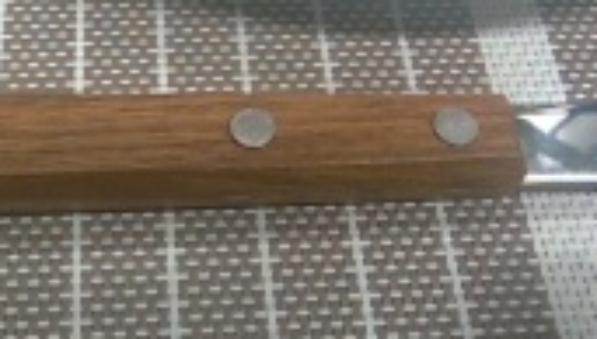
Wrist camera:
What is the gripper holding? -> No gripper is visible
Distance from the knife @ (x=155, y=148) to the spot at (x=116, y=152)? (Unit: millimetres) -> 5 mm
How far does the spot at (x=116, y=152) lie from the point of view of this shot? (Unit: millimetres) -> 94 mm
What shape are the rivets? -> The rivets are round.
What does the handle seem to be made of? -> The handle seems to be made of wood.
